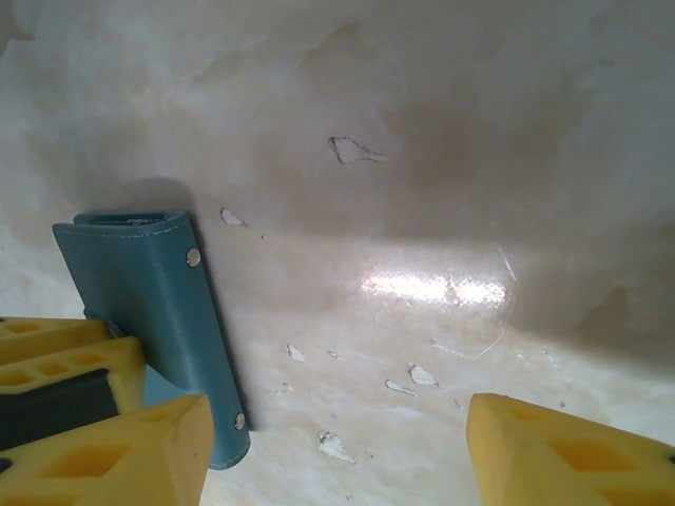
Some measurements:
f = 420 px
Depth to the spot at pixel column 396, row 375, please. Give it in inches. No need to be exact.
Estimated at 5 in.
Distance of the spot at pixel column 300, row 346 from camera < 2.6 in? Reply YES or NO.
NO
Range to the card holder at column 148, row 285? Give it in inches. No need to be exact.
About 6 in from the camera.
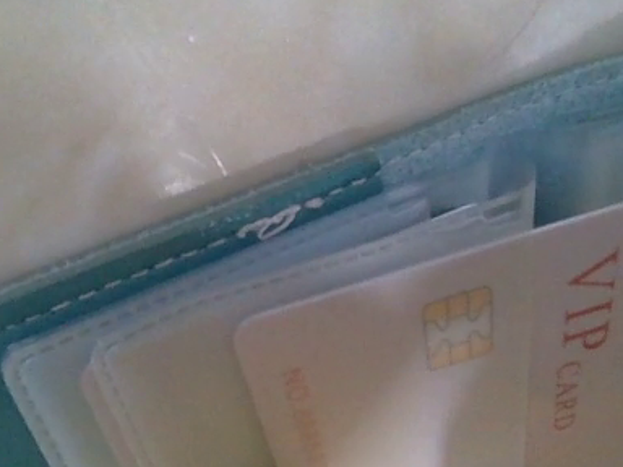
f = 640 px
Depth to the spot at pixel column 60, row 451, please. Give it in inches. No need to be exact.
Estimated at 3 in.
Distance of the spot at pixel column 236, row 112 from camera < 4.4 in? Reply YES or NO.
YES
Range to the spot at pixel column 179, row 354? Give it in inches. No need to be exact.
About 3 in from the camera.
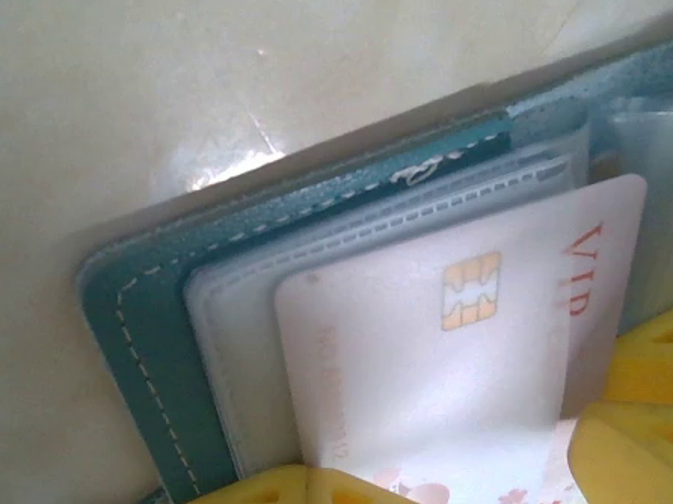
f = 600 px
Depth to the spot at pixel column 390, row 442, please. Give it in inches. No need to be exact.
Estimated at 4 in.
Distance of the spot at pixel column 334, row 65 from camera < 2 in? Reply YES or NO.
NO
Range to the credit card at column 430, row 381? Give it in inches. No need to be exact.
About 3 in from the camera.
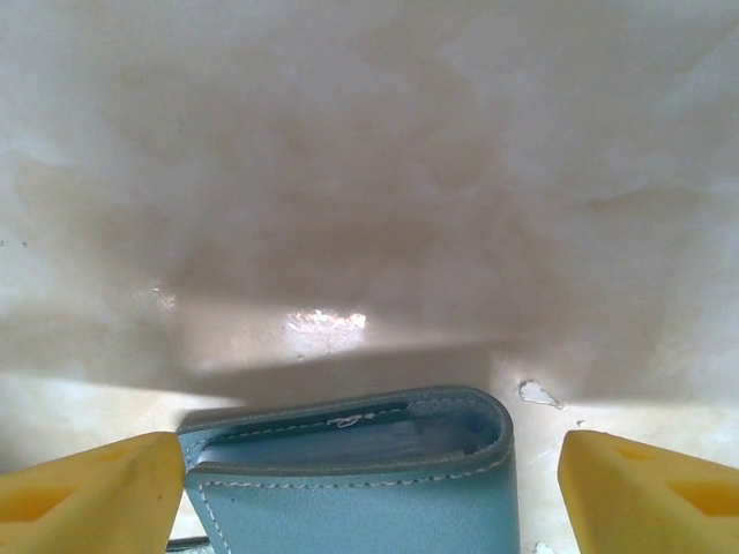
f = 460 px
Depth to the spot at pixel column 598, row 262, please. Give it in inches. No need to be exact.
Estimated at 4 in.
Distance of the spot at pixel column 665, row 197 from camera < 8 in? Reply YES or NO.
YES
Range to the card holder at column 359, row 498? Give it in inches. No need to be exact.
About 4 in from the camera.
